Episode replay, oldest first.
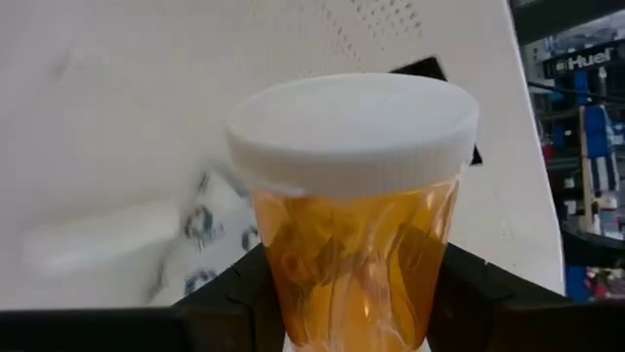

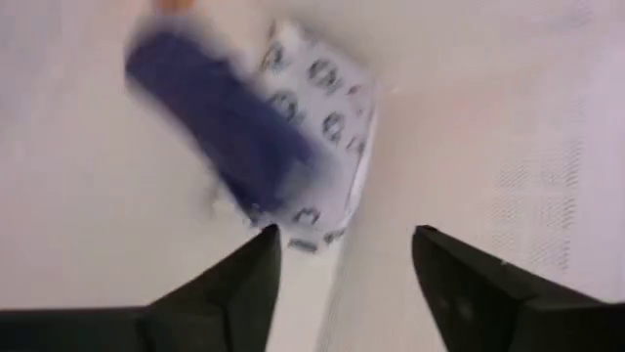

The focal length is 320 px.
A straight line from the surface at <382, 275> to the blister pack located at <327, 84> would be 7.1 inches long.
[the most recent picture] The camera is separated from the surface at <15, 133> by 7.3 inches.
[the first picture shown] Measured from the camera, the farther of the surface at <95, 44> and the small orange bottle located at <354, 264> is the surface at <95, 44>.
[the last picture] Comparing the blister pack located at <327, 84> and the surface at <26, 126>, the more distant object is the blister pack located at <327, 84>.
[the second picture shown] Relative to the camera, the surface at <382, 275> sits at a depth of 11.5 inches.
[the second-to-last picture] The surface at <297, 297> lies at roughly 2.7 inches from the camera.
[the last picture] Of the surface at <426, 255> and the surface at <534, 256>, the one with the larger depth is the surface at <534, 256>.
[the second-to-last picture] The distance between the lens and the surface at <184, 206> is 8.7 inches.
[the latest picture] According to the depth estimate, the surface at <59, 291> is 7.8 inches from the camera.
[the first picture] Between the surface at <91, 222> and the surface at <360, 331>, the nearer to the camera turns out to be the surface at <360, 331>.
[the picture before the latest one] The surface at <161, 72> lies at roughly 8.4 inches from the camera.
